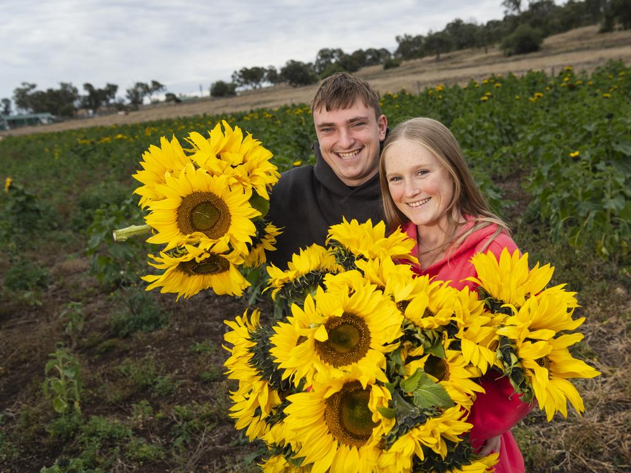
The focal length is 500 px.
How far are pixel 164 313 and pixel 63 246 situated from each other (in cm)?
389

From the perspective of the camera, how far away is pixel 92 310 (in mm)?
5465

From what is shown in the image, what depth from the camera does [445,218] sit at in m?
1.89

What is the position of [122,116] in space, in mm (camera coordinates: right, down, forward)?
(-20332, -12655, 52719)

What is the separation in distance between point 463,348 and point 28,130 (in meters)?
65.0

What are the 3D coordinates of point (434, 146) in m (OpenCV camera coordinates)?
(0.43, -0.32, 1.78)

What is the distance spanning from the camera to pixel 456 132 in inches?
370

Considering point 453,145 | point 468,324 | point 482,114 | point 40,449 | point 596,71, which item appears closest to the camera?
point 468,324

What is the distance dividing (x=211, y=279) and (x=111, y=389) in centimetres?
286

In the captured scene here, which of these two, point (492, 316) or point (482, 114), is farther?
point (482, 114)

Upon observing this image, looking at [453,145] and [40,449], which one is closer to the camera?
[453,145]

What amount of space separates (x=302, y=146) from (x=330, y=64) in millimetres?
48066

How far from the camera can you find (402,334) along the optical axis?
1069 mm

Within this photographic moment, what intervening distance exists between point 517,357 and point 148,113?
181ft

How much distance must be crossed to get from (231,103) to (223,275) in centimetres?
4605

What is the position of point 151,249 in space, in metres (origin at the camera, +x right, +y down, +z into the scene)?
(-1.65, 0.13, 5.05)

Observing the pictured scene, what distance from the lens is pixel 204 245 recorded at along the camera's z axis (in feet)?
4.75

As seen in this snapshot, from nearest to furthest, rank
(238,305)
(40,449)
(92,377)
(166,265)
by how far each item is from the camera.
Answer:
(166,265) < (40,449) < (92,377) < (238,305)

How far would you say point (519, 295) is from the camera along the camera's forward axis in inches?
47.2

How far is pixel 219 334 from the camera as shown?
4.71 meters

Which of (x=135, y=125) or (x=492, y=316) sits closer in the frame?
(x=492, y=316)

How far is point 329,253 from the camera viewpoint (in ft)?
4.68

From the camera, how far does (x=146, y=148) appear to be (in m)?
15.9
